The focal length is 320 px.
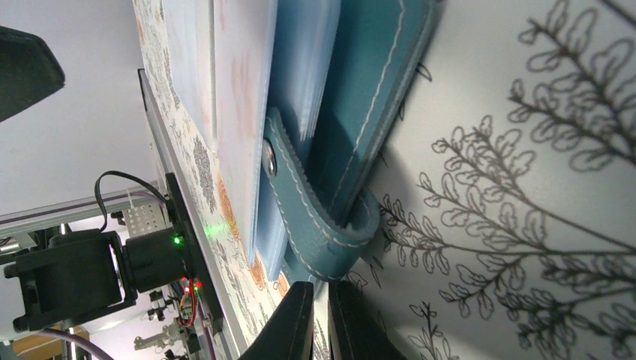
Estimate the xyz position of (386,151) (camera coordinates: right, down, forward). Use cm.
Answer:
(1.4, -0.6, 6.6)

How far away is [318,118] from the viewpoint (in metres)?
0.07

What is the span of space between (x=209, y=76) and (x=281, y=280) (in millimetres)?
89

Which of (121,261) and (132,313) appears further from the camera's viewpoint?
(132,313)

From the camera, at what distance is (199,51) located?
0.11m

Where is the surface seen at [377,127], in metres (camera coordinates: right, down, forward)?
(0.011, -0.010, 0.060)

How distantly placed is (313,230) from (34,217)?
0.76m

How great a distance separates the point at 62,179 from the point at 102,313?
409 millimetres

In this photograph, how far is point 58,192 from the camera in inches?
23.68

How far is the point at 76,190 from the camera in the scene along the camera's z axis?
2.031 ft

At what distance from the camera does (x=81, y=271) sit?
296 millimetres

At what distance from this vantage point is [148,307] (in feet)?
11.22

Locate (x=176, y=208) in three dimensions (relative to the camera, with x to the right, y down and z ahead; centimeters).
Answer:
(-16.8, 3.0, 37.7)

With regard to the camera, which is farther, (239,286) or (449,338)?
(239,286)

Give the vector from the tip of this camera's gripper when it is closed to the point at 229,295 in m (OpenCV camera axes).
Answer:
(-0.079, 0.062, 0.180)

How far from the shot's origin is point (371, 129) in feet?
0.20

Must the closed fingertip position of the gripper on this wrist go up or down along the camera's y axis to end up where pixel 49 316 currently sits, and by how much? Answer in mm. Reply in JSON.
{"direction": "down", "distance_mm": 82}

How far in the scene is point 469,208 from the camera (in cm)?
5.2

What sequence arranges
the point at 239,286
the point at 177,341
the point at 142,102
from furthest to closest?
the point at 177,341, the point at 142,102, the point at 239,286

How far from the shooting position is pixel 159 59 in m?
0.31

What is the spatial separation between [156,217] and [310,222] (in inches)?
32.31

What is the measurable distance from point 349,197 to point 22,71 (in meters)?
0.11

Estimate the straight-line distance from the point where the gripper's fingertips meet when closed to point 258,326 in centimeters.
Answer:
13.3

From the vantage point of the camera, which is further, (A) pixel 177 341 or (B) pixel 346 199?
(A) pixel 177 341

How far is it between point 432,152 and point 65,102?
0.61 metres

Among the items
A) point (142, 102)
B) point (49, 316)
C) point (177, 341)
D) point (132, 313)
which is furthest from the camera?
point (132, 313)

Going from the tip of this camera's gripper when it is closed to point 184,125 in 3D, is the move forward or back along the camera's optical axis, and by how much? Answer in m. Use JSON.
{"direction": "forward", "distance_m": 0.180}
